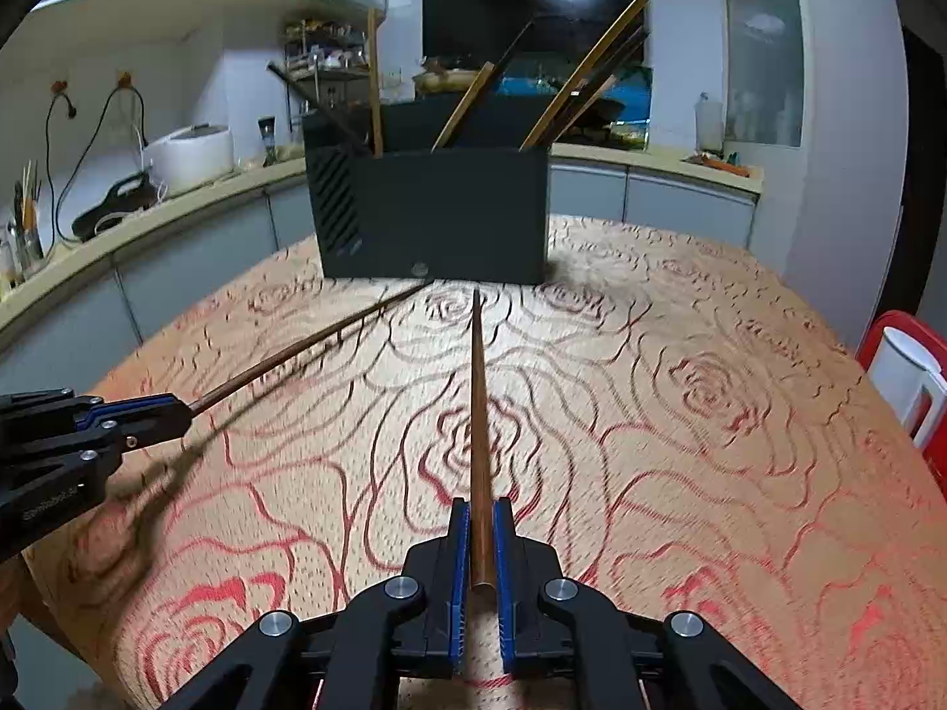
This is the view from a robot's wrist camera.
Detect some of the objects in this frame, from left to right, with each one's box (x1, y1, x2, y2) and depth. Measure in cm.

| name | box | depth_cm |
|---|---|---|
| white rice cooker | [144, 124, 235, 197] | 70.5 |
| dark gray plastic basket | [304, 95, 549, 284] | 28.5 |

